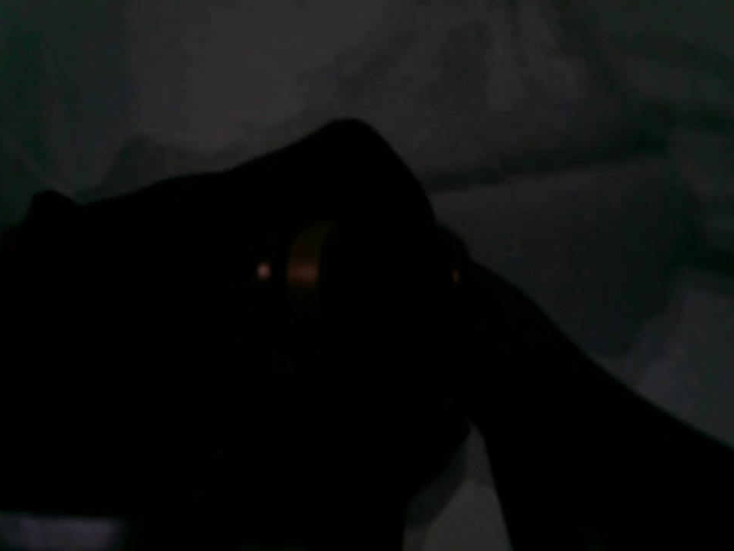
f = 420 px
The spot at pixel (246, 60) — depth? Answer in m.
Estimated at 0.179 meters.
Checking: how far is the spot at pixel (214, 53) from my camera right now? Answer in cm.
18.5 centimeters.
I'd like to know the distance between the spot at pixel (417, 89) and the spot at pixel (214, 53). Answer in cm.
Estimated: 9.7 centimeters.
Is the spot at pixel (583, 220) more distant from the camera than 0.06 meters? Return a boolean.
true
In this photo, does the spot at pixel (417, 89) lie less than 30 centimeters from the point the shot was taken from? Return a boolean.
true
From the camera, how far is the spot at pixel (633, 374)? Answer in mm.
Roughly 123 millimeters.
